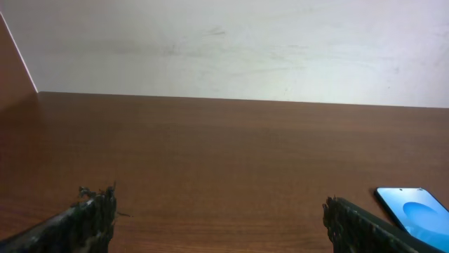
Question: If we only count the gripper's forward direction, how far is the phone from the fingertips? A rough figure will do.
Answer: About 15 cm.

Question: left or right of the gripper, the phone?
Answer: Right.

Question: How far do you have to raise or lower the gripper, in its own frame, to point straight at the phone? A rough figure will do.
Answer: Down 16 cm.

